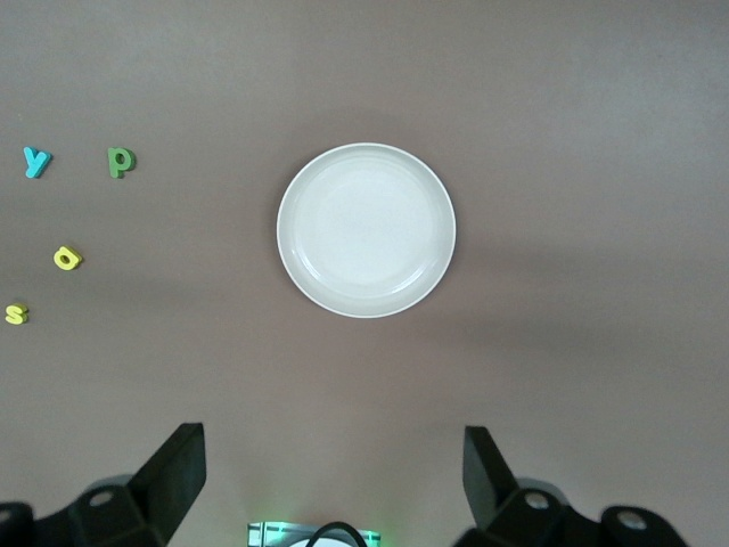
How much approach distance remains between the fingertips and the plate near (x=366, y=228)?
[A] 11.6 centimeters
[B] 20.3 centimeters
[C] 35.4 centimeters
C
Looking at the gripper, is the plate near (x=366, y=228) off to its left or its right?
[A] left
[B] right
B
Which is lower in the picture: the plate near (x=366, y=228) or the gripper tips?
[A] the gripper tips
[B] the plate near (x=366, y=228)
A
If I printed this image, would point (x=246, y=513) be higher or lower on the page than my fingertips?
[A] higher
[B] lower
B
